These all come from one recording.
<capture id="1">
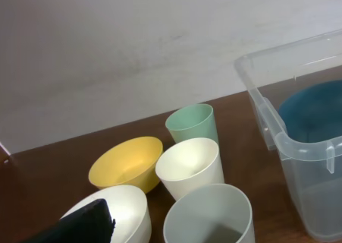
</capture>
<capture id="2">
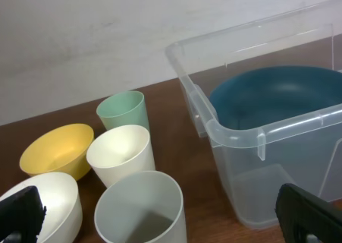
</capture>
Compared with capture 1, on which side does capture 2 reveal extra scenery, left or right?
Right.
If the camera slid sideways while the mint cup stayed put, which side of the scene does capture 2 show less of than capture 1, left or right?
Left.
